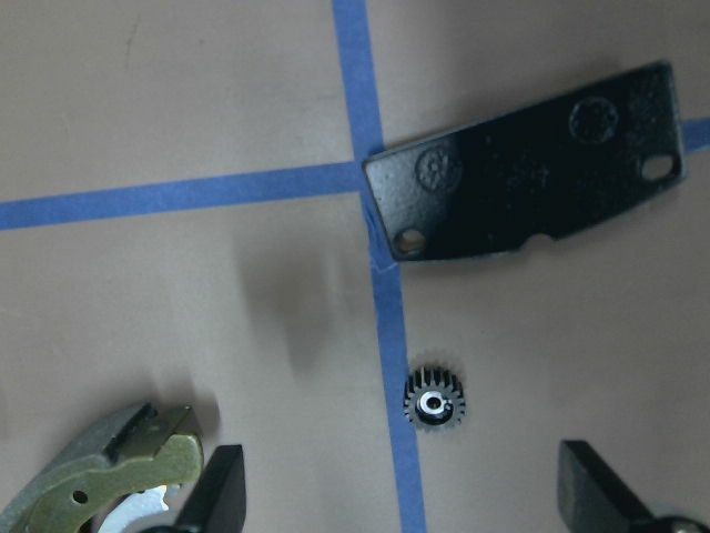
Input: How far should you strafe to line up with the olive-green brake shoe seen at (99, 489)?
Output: Roughly 0.102 m to the left.
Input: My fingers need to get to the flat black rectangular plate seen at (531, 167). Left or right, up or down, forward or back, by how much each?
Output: Move 0.038 m to the right, 0.088 m up and 0.004 m back.
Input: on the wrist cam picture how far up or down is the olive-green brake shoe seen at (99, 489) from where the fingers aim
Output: Estimate: 0.021 m down.
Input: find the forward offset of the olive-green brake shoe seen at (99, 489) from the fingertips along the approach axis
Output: Close to 0.016 m.
